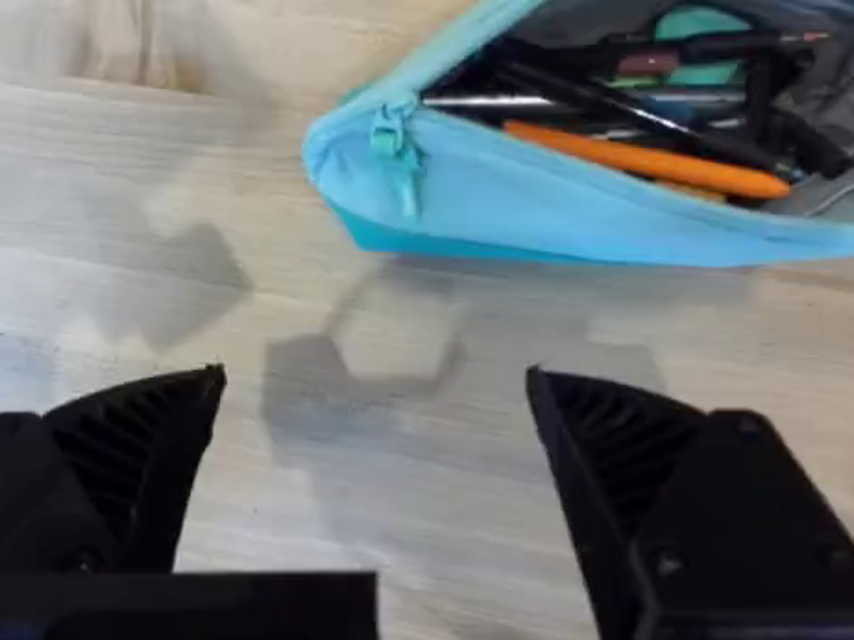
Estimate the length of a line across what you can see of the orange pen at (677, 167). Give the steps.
Actual span ≈ 11.2 cm
Endpoints: (507, 131), (787, 191)
Apparent span = √((787 − 507)² + (191 − 131)²) = 286 px
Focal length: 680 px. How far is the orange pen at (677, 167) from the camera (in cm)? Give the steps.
Depth = focal length × actual span / apparent span = 680 × 11.2 / 286 = 26.6 cm
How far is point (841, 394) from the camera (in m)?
0.309
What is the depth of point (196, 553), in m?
0.351
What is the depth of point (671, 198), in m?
0.225
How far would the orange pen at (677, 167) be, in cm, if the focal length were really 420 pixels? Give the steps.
Depth = focal length × actual span / apparent span = 420 × 11.2 / 286 = 16.4 cm
